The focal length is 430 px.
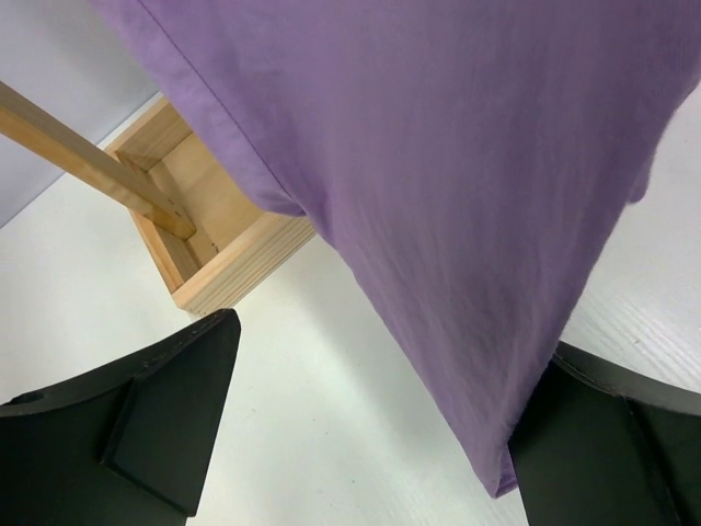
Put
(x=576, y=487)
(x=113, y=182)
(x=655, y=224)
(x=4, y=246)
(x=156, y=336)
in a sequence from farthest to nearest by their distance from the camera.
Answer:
(x=4, y=246) → (x=156, y=336) → (x=113, y=182) → (x=655, y=224) → (x=576, y=487)

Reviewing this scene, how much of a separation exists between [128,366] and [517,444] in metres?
0.100

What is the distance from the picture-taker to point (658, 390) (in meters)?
0.077

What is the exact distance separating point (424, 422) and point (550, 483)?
220mm

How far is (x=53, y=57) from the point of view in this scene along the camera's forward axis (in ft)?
1.618

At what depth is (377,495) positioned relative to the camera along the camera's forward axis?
30.0 centimetres

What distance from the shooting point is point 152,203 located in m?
0.390

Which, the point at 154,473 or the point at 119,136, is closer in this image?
the point at 154,473

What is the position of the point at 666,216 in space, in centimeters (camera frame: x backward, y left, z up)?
(-30.2, -22.2, 3.4)

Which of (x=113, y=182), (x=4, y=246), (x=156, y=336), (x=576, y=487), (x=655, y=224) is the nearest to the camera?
(x=576, y=487)

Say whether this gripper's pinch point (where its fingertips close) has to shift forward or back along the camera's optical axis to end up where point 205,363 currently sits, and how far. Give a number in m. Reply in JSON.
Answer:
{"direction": "back", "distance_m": 0.029}

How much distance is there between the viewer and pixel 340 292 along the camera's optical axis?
1.204 ft

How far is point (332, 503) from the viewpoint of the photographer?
30.8cm

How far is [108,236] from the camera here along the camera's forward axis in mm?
490

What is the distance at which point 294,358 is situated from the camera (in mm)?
359

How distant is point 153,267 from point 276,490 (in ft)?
0.851

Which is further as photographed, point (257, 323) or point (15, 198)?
point (15, 198)

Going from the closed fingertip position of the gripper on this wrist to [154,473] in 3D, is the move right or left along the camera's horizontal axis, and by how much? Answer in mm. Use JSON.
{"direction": "left", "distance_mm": 44}

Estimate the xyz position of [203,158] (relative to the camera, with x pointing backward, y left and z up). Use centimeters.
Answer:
(-47.6, 17.1, 11.8)

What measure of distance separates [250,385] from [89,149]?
0.775 feet

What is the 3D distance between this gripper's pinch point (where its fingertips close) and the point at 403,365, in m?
0.190

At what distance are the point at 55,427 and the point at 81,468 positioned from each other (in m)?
0.010

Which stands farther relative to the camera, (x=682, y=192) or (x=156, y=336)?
(x=156, y=336)

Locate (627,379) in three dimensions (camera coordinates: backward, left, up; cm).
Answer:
(-8.3, -5.3, -2.3)

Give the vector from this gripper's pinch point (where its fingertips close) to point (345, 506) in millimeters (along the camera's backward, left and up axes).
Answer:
(-155, 9, -155)

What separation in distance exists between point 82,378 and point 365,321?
0.893 feet

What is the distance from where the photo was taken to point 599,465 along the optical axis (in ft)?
0.250
